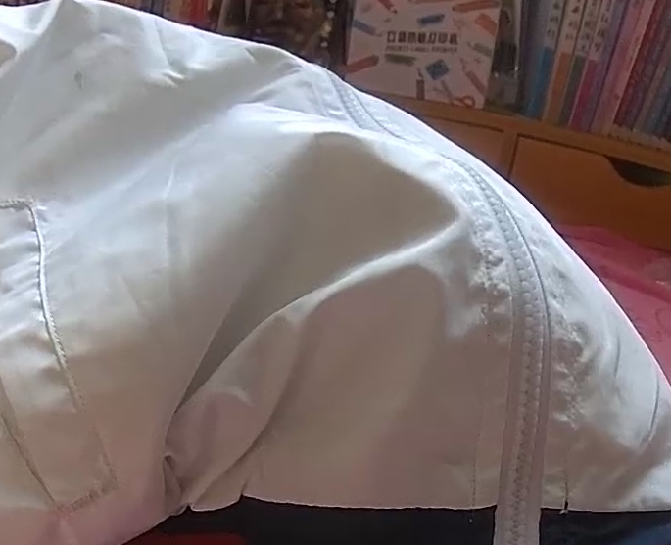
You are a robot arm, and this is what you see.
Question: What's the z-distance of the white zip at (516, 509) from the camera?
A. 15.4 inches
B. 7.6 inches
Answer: B. 7.6 inches

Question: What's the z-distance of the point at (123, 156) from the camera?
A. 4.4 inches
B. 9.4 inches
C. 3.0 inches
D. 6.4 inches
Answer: B. 9.4 inches

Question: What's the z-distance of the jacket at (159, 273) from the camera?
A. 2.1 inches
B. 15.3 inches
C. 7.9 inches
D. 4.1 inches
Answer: C. 7.9 inches

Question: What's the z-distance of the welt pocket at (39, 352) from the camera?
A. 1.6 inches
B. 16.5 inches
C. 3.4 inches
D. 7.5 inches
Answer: D. 7.5 inches

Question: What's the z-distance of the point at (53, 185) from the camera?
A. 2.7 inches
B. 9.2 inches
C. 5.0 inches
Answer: B. 9.2 inches

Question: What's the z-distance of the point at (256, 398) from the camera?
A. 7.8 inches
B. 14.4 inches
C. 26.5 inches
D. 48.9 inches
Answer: A. 7.8 inches

